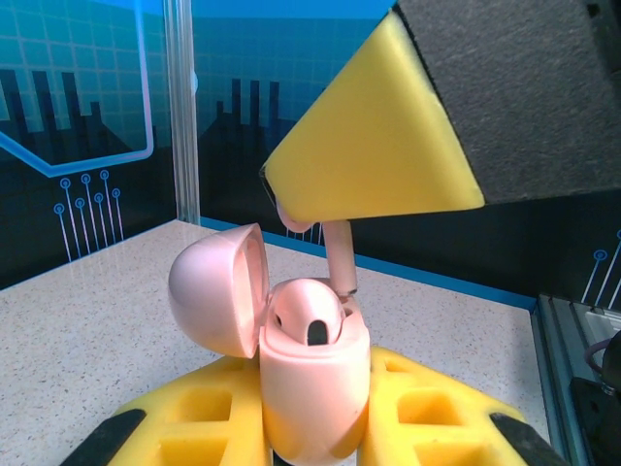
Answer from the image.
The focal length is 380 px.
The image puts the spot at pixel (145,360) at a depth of 42.7 centimetres.
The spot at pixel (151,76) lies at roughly 72.9 centimetres from the camera.
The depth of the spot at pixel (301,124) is 7.2 centimetres.
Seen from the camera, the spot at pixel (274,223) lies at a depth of 81.5 centimetres.
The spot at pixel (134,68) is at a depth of 69.1 centimetres.
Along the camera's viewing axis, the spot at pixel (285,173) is 7.7 centimetres out.
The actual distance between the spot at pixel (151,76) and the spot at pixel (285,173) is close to 77.6 centimetres.
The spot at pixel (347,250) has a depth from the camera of 8.7 centimetres.
